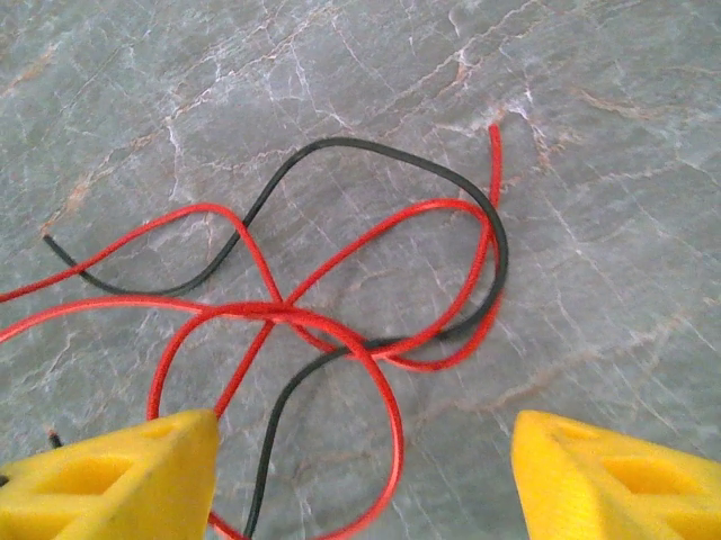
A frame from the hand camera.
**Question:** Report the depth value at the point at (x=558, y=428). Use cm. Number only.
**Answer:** 8.1

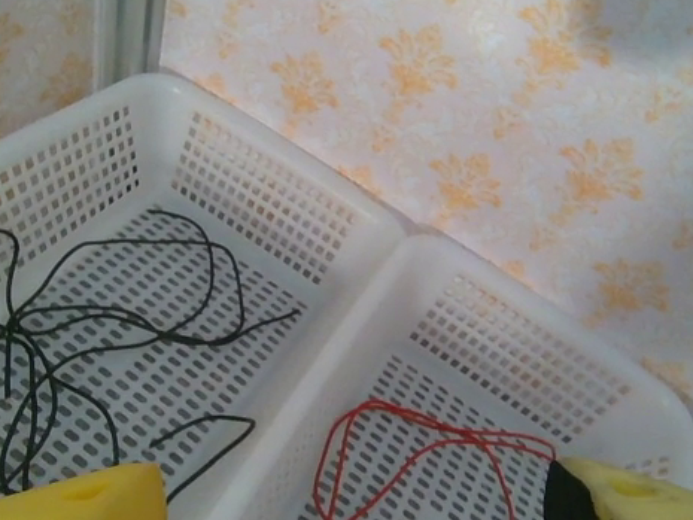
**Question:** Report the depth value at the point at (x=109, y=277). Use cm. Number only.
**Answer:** 46.2

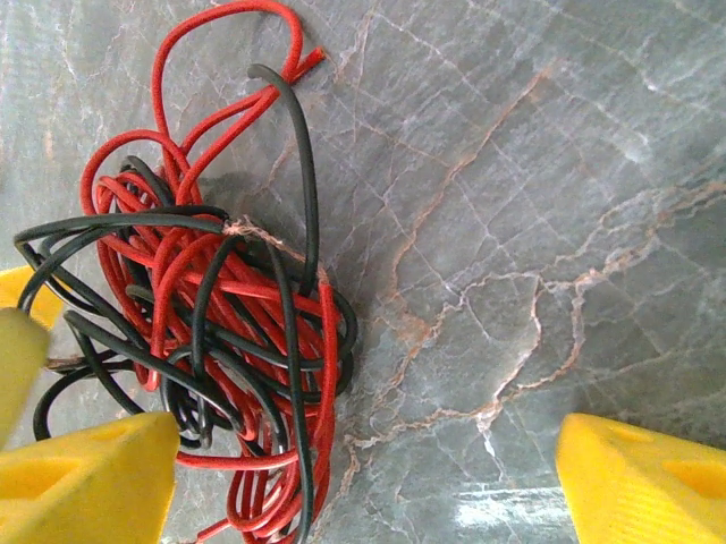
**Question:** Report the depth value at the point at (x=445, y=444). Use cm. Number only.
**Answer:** 11.5

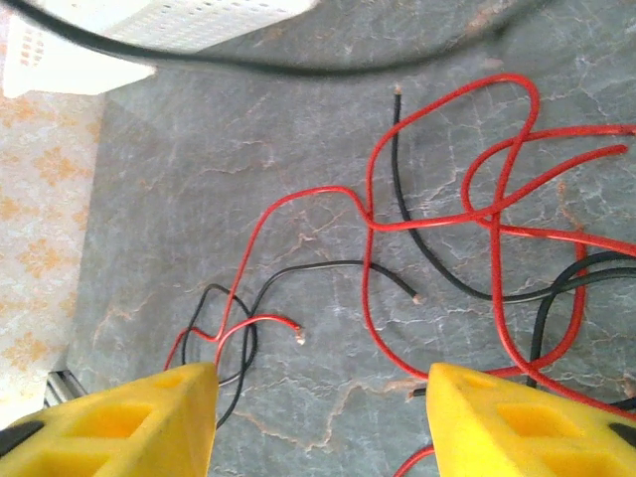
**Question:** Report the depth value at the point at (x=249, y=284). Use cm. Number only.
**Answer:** 28.2

